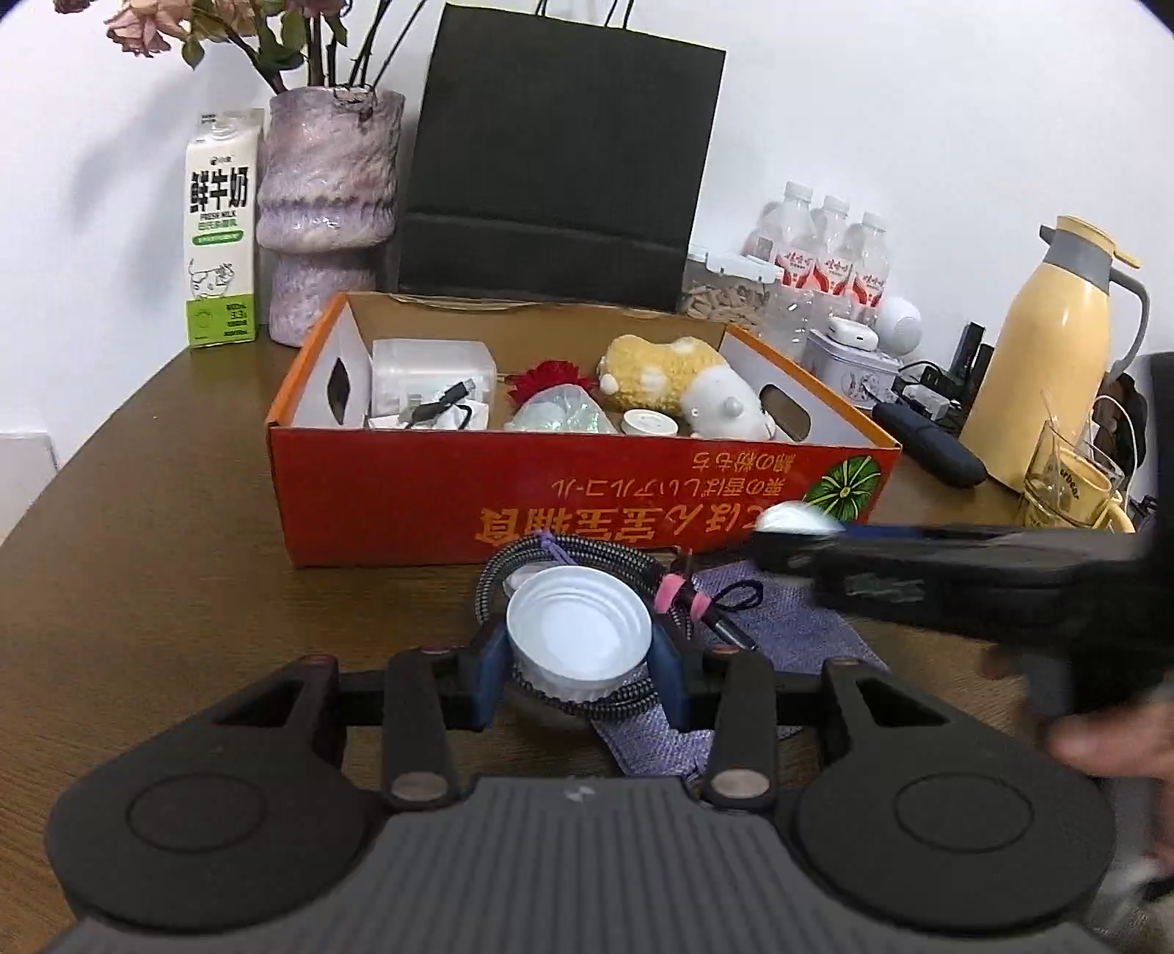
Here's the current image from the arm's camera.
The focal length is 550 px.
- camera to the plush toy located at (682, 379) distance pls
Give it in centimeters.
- 39.7 centimetres
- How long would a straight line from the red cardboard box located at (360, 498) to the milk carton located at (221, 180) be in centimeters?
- 39.1 centimetres
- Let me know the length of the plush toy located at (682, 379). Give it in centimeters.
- 12.7 centimetres
